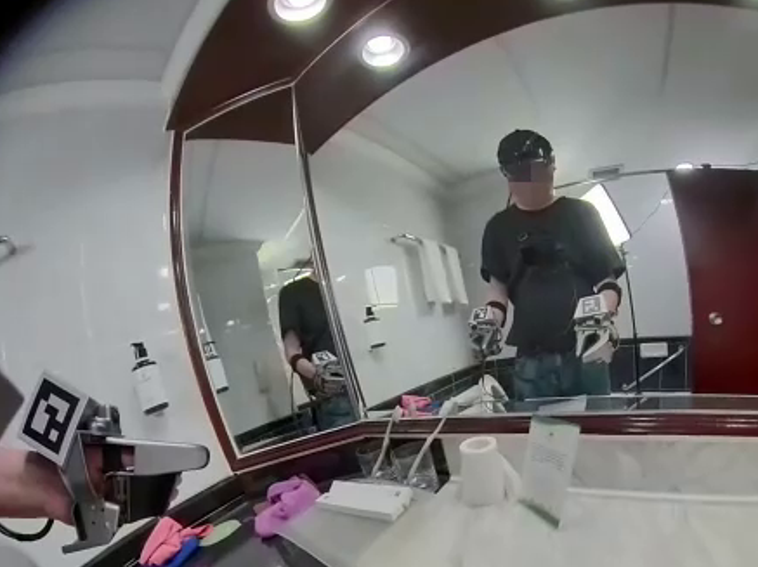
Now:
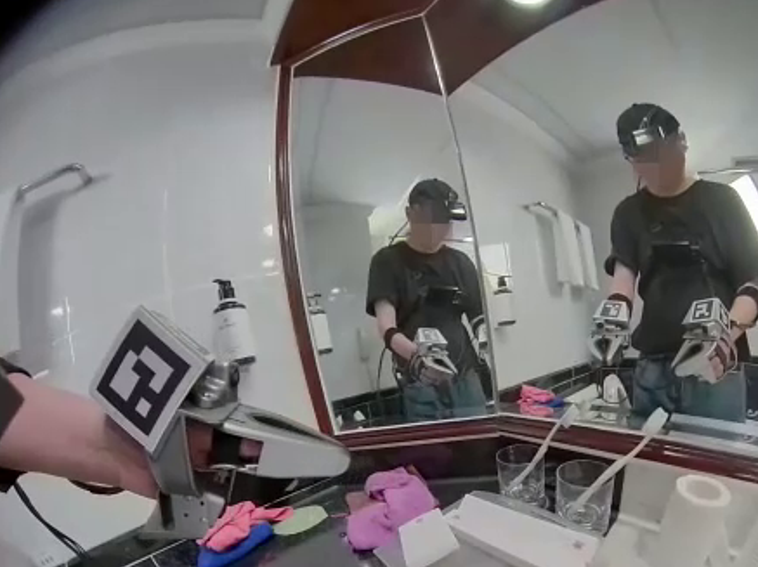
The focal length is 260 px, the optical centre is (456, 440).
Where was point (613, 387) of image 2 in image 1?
[487, 385]
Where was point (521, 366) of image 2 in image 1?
[398, 380]
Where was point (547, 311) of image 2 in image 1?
[418, 329]
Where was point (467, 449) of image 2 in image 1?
[342, 452]
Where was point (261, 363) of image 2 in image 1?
[172, 407]
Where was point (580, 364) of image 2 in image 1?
[459, 370]
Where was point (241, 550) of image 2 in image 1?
[177, 562]
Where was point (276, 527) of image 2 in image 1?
[202, 541]
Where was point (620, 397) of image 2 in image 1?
[495, 393]
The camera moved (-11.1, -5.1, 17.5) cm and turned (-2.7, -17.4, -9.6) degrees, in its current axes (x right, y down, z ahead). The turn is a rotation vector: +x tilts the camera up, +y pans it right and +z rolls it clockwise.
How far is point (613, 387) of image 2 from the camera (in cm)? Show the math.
In image 1: (487, 385)
Lens distortion: too large to triangulate
Estimated depth: about 117.2 cm
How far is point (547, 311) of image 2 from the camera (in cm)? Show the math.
In image 1: (418, 329)
Lens distortion: too large to triangulate
Estimated depth: about 105.9 cm
